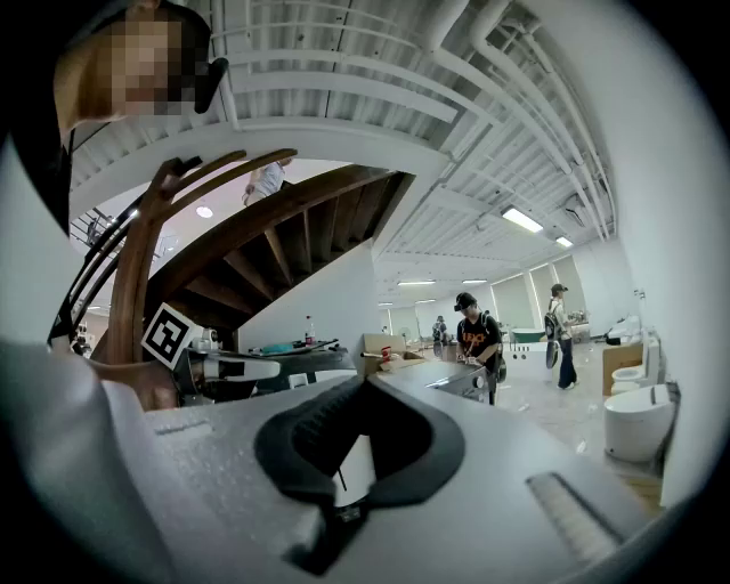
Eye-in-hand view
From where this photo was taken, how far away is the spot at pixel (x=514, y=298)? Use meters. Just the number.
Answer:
4.97
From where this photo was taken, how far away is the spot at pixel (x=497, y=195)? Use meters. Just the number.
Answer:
1.85
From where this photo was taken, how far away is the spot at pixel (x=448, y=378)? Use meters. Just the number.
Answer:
0.85
